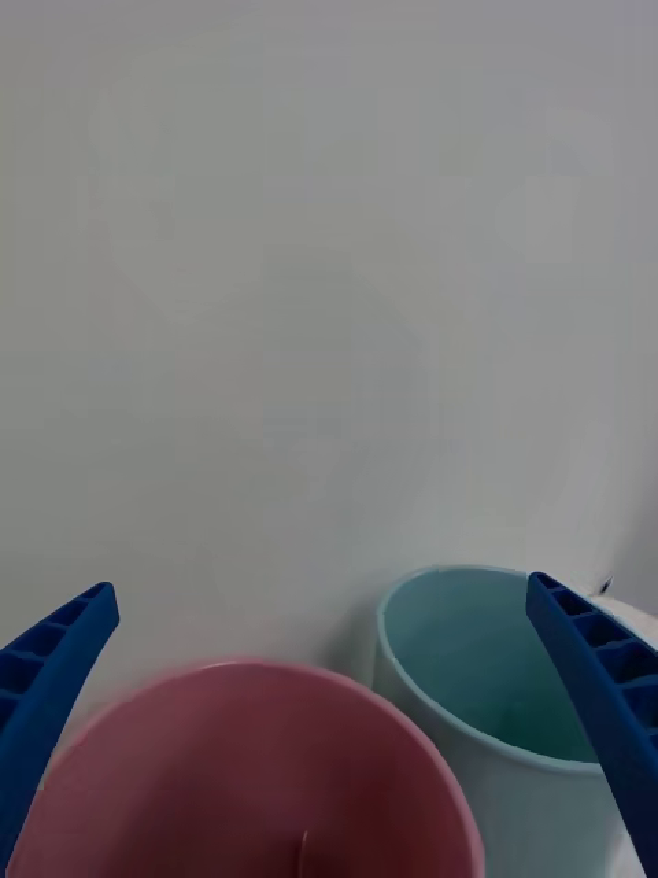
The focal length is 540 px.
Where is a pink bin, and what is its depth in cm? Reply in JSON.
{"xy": [248, 768], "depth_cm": 27.6}
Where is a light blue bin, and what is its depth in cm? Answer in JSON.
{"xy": [480, 659], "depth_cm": 40.4}
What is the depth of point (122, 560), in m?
0.23
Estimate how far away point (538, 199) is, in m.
0.34
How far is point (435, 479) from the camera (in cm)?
37.6
